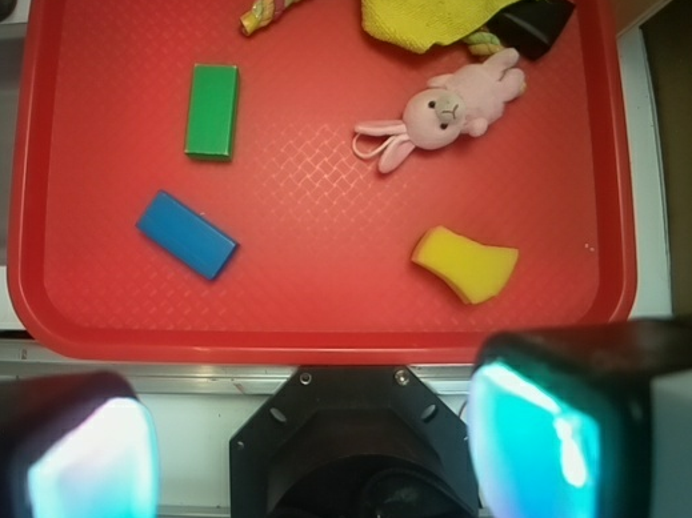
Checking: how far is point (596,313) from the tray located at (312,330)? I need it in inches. 7.4
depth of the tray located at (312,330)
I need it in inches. 11.2
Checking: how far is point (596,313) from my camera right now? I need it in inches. 11.6
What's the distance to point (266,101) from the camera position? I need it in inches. 11.2
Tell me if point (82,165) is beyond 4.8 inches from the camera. yes
